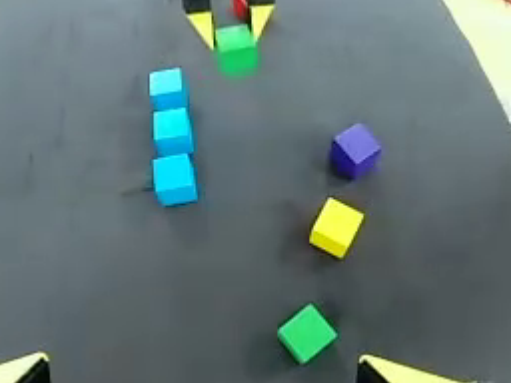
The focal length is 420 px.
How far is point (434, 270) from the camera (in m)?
0.305
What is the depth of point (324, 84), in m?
0.391
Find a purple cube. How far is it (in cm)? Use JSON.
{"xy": [356, 150], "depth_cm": 32.5}
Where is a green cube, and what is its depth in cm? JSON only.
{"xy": [308, 334], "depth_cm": 27.7}
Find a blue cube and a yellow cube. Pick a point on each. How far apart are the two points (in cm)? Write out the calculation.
Blue cube: pixel (174, 170), depth ≈ 34.3 cm
Yellow cube: pixel (338, 220), depth ≈ 30.5 cm
Difference in the image plane ≈ 13.1 cm
Depth difference = 34.3 − 30.5 = 3.8 cm
Total distance = √(difference in the image plane² + depth difference²) = √(13.1² + 3.8²) = 13.6 cm
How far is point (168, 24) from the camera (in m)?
0.458
